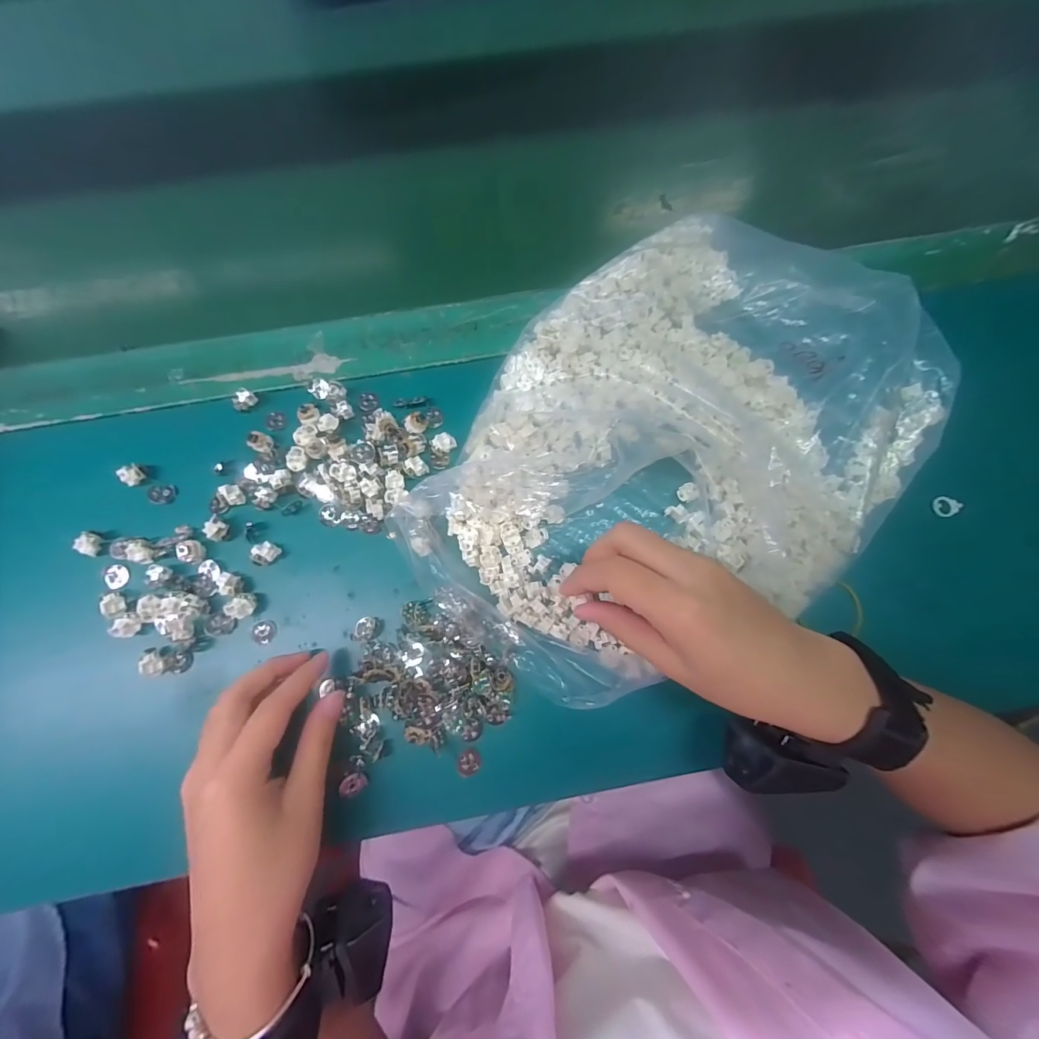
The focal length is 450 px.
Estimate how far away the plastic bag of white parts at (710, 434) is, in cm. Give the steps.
Opposite edges: (896, 273), (531, 685)
True span ≈ 35.6 cm
Span in the image = √((896 − 531)² + (685 − 273)²) = 550 px
Distance = focal length × true span / span in the image = 450 × 35.6 / 550 = 29.1 cm
